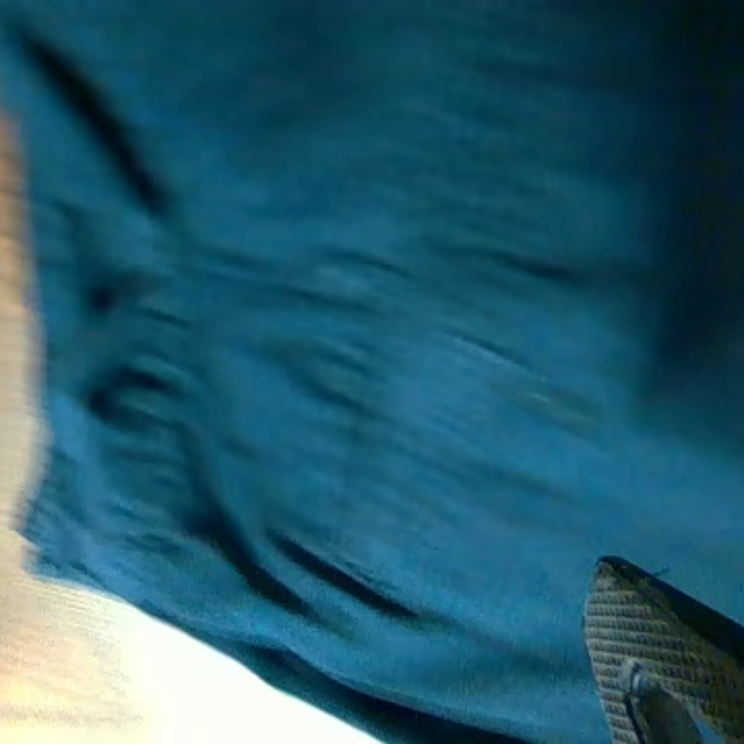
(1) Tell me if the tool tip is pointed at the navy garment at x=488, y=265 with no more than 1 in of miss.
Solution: No.
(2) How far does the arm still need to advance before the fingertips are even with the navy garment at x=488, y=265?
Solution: Looks like 99 mm.
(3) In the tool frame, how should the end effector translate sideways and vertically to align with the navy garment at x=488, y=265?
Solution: You'd move 54 mm to the right and 23 mm up.
